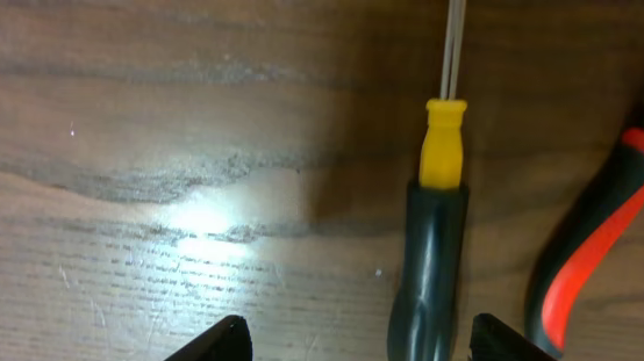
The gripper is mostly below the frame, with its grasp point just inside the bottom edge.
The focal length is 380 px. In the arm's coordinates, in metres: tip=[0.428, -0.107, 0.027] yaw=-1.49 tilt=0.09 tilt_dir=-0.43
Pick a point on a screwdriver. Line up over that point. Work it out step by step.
Screwdriver: at (433, 279)
Where the gripper would land: (348, 271)
Gap right in the image: about 0.025 m
Gap up in the image: about 0.006 m (as if seen from straight overhead; perspective puts the point's pixel below the landing spot)
Image right, in the arm's axes = (cos(yaw), sin(yaw)) = (cos(-1.49), sin(-1.49)) = (0.081, -0.997)
Image up, in the arm's axes = (-sin(yaw), cos(yaw)) = (0.997, 0.081)
Move = gap right * image right + gap up * image up = 0.025 * (0.081, -0.997) + 0.006 * (0.997, 0.081) = (0.008, -0.024) m
Target = tip + move = (0.428, -0.107) + (0.008, -0.024) = (0.436, -0.131) m
Distance to move = sqrt(0.008^2 + (-0.024)^2) = 0.025 m
Lined up before the move (within 0.02 m)? 0.025 >= 0.02, so no
